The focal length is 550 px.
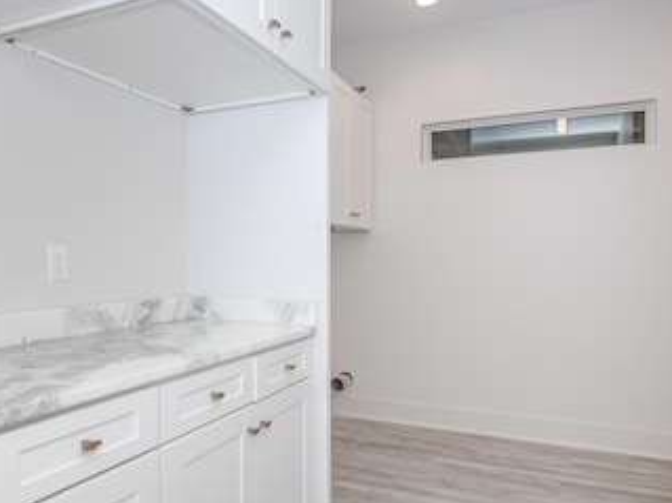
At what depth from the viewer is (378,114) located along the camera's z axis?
12.6ft

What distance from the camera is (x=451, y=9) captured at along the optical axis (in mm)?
3441

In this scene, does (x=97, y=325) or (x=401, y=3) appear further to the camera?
(x=401, y=3)

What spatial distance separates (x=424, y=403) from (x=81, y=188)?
2641 millimetres

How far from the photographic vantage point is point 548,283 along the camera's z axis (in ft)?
11.3

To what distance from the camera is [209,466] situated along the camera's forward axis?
1.43 metres

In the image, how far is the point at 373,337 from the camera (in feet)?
12.5

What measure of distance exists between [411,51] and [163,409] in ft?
10.3

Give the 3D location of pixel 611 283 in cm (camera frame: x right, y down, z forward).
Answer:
(156, 20, 332)

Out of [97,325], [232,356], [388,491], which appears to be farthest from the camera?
[388,491]

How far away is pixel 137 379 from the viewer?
1.17m

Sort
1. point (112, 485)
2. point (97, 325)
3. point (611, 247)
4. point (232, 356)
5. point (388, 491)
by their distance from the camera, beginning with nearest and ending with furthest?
point (112, 485) < point (232, 356) < point (97, 325) < point (388, 491) < point (611, 247)

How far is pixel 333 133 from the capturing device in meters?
3.11

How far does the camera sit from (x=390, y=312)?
3.78 metres

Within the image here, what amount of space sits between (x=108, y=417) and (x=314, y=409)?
3.67ft

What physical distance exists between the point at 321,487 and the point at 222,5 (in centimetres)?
171

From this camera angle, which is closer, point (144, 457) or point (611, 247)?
point (144, 457)

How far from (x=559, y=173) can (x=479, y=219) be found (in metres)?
0.52

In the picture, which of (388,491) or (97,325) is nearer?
(97,325)

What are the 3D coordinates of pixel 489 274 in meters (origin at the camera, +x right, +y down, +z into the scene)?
(0.94, 0.16, 3.56)

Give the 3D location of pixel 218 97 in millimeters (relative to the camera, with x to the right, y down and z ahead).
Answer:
(-475, -596, 2207)

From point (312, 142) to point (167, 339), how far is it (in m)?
0.96

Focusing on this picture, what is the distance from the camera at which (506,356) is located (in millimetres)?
3509
